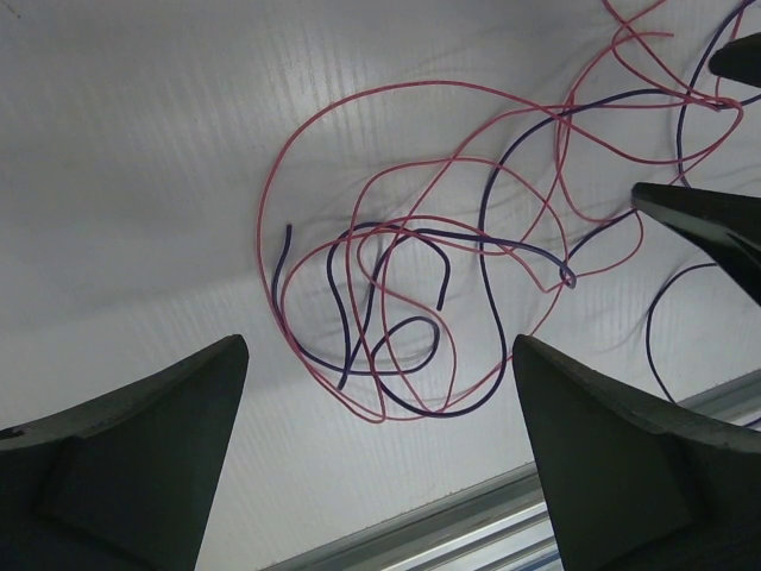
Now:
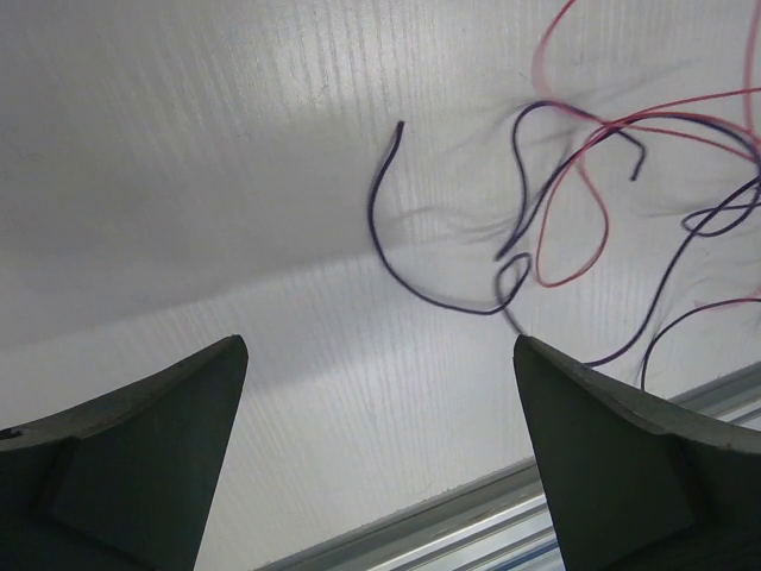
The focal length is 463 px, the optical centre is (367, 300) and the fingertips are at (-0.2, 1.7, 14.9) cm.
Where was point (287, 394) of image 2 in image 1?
[294, 390]
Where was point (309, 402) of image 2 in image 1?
[316, 400]
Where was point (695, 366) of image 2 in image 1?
[692, 372]
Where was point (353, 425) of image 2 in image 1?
[358, 424]
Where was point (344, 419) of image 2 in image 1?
[349, 418]
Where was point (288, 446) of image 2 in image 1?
[295, 443]
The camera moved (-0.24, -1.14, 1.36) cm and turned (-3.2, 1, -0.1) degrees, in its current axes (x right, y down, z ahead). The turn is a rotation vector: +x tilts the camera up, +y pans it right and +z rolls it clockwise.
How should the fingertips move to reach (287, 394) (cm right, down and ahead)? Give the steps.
Match in image 1: (294, 390)
Lens distortion: small
Without the rotation = (294, 390) rotated by (3.2, -1, 0.1) degrees = (286, 364)
Disparity in y = 364 - 394 = -30 px
Pixels from centre = 364 - 300 = 64 px
Depth = (focal length * move down - pixels from centre * move ahead) / disparity = (463 * (-1.14) - 64 * 1.36) / (-30) = (-527.82 - 87.04) / (-30) = -614.86 / (-30) = 20.5 cm
Right of the camera = (x - centre x) * depth / focal length = (287 - 367) * 20.5 / 463 = -3.5 cm
Down from the camera = (y - centre y) * depth / focal length = (394 - 300) * 20.5 / 463 = 4.2 cm
From the fingertips = (right, down, depth) - fingertips = (-3.5, 4.2, 20.5) - (-0.2, 1.7, 14.9) = (-3.3, 2.5, 5.6) cm
Is that point where the fingertips would close? no
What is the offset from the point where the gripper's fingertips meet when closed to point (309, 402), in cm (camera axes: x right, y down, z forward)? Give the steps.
Match in image 1: (316, 400)
Lens distortion: small
Without the rotation = (316, 400) rotated by (3.2, -1, 0.1) degrees = (308, 373)
Disparity in y = 373 - 402 = -29 px
Pixels from centre = 373 - 300 = 73 px
Depth = (focal length * move down - pixels from centre * move ahead) / disparity = (463 * (-1.14) - 73 * 1.36) / (-29) = (-527.82 - 99.28) / (-29) = -627.1 / (-29) = 21.6 cm
Right of the camera = (x - centre x) * depth / focal length = (309 - 367) * 21.6 / 463 = -2.7 cm
Down from the camera = (y - centre y) * depth / focal length = (402 - 300) * 21.6 / 463 = 4.8 cm
From the fingertips = (right, down, depth) - fingertips = (-2.7, 4.8, 21.6) - (-0.2, 1.7, 14.9) = (-2.5, 3.1, 6.7) cm
Is that point where the fingertips would close? no
